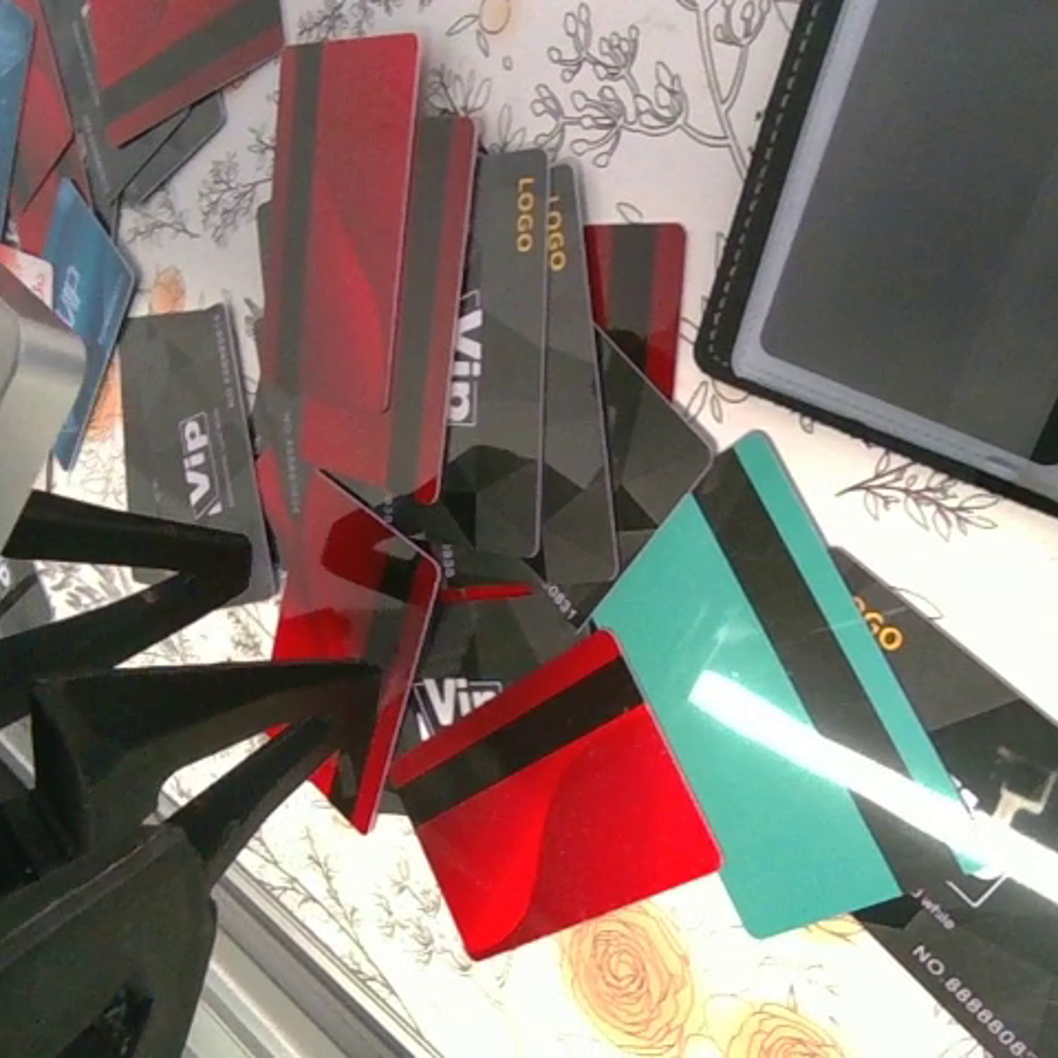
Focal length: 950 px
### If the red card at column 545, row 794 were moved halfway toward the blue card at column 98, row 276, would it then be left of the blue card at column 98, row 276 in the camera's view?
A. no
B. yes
A. no

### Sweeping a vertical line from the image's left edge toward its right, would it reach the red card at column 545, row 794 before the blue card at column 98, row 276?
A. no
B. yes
A. no

